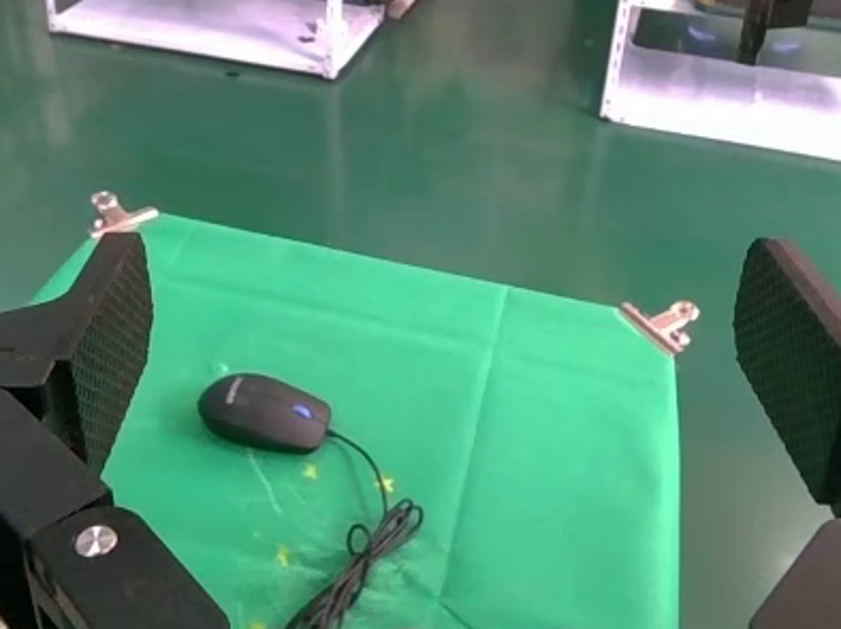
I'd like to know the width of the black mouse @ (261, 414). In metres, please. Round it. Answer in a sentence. From the image, the width of the black mouse @ (261, 414) is estimated at 0.05 m.
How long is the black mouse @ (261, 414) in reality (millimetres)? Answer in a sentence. The span of the black mouse @ (261, 414) along its longest direction is 103 mm.
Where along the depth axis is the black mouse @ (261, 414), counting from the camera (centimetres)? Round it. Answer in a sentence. Looking through the camera, the black mouse @ (261, 414) is about 72 cm away.
